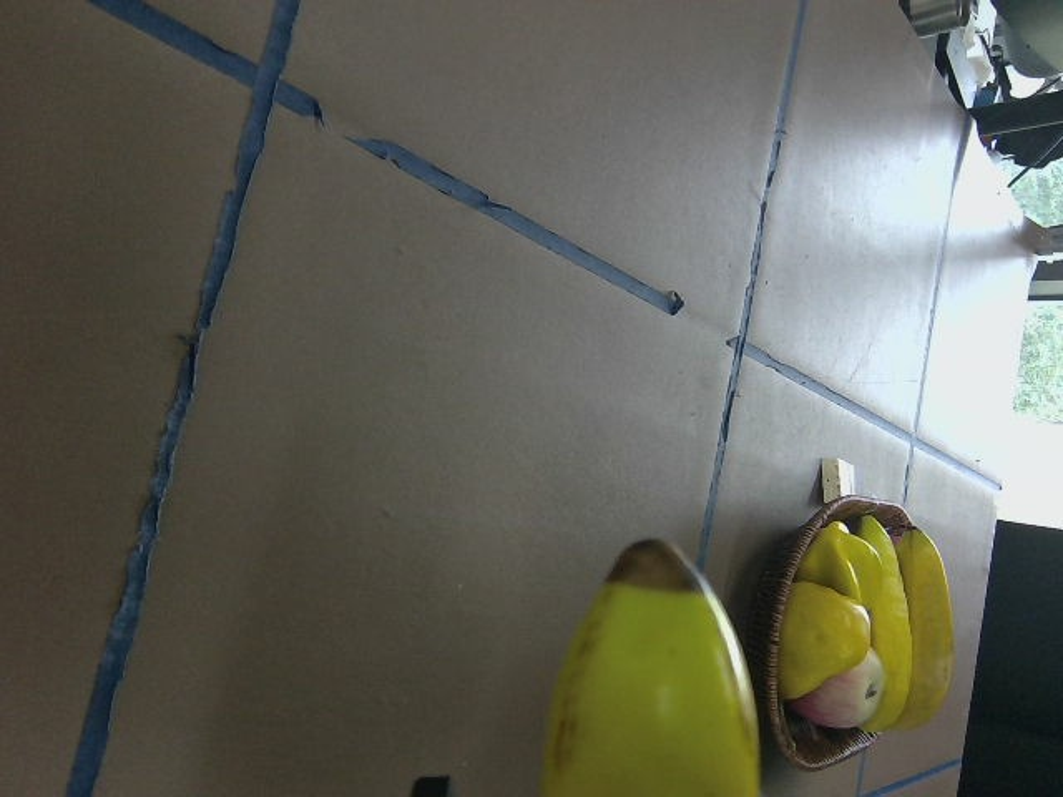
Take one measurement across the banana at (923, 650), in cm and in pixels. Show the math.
Physical size ≈ 16.0 cm
Edge pixels: (921, 723), (927, 537)
Size in the image = √((927 - 921)² + (723 - 537)²) = 186 px
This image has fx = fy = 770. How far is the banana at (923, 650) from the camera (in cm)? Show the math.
Depth = focal length · physical size / size in the image = 770 · 16.0 / 186 = 66.2 cm
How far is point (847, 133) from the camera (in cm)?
69.5
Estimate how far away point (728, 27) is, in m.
0.547
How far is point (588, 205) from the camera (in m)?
0.457
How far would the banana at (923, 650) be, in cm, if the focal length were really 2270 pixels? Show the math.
Depth = focal length · physical size / size in the image = 2270 · 16.0 / 186 = 195.3 cm
